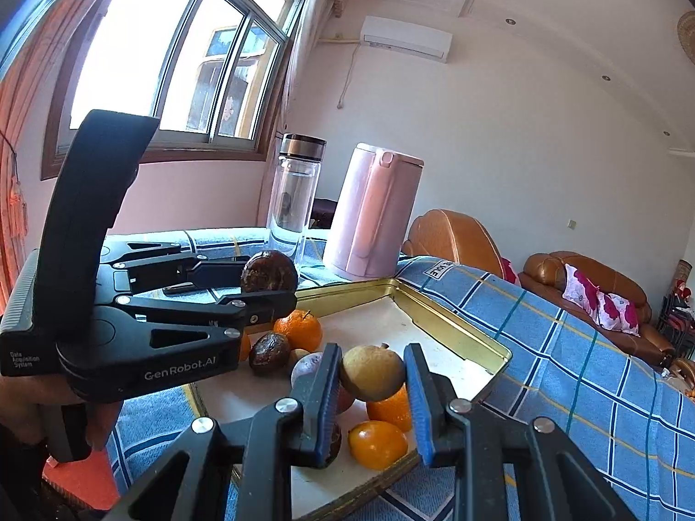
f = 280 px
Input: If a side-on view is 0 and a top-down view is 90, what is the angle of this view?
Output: 22°
